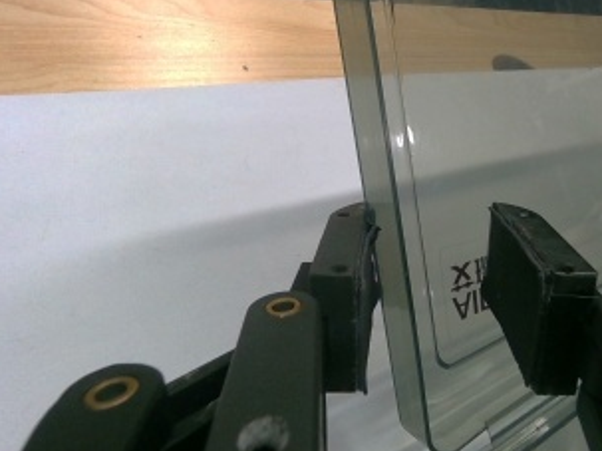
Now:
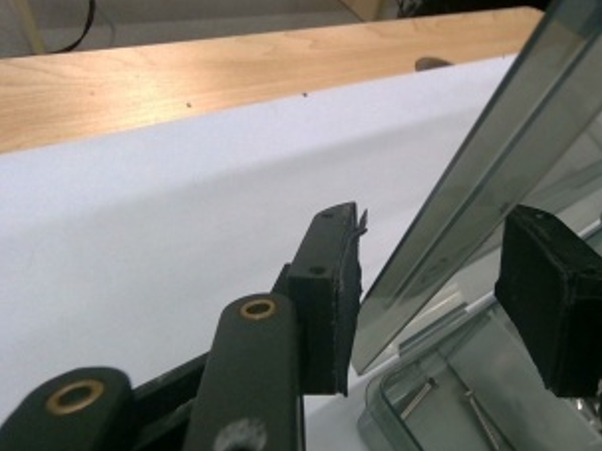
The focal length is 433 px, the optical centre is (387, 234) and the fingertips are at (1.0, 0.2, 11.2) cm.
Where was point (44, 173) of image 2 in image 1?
[75, 126]
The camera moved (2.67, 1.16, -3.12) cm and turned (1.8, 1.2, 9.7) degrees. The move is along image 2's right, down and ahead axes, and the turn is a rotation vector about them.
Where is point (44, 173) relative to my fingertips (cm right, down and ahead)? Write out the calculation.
Match in image 1: (75, 126)
Lens distortion: small
Without the rotation = (75, 126) rotated by (-1.8, -1.2, -9.7) degrees = (50, 194)
Disparity in y = 194 - 173 = 21 px
Pixels from centre = 194 - 234 = -40 px
Depth = (focal length * move down - pixels from centre * move ahead) / disparity = (433 * 1.16 - (-40) * (-3.12)) / 21 = (502.28 - 124.8) / 21 = 377.48 / 21 = 18.0 cm
Right of the camera ~ -14.4 cm
Down from the camera ~ -2.6 cm
From the fingertips = (right, down, depth) - fingertips = (-14.4, -2.6, 18.0) - (1.0, 0.2, 11.2) = (-15.4, -2.8, 6.8) cm
Between the fingers? no
